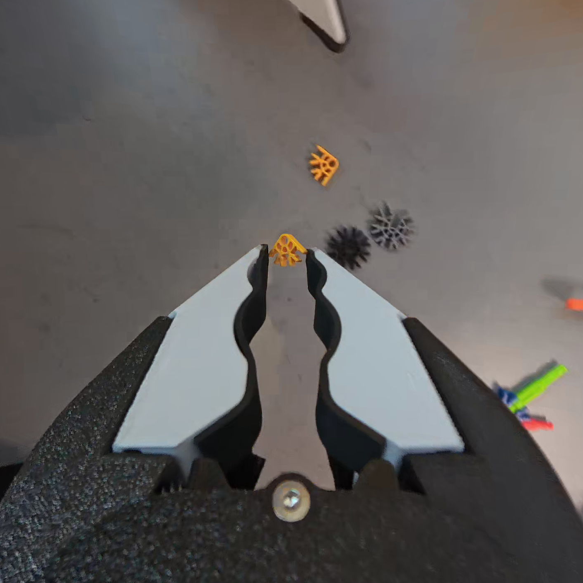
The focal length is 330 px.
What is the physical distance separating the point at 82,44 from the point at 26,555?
22.7 cm

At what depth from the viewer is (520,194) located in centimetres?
17.2

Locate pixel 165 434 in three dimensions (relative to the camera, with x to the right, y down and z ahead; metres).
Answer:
(-0.025, 0.028, 0.066)

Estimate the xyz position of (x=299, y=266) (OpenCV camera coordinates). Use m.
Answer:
(0.005, -0.014, 0.187)

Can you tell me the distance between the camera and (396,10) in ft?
0.534

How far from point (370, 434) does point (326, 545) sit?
0.023 m

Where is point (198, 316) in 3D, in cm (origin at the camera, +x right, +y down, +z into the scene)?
(-2.7, 0.7, 9.6)

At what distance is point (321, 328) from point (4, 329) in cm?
21.5

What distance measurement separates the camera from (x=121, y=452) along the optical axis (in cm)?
6.3

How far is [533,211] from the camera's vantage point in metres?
0.172

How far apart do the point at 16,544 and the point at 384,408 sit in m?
0.066

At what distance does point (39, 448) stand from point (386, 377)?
0.072 m

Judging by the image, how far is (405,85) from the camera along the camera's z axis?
16.8cm

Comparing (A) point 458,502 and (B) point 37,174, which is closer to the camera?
(A) point 458,502

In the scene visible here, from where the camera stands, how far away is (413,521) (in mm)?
50

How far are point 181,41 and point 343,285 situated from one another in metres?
0.162

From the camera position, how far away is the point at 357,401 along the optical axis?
0.072 meters

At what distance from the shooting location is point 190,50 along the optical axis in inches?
6.85

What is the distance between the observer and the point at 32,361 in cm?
21.1
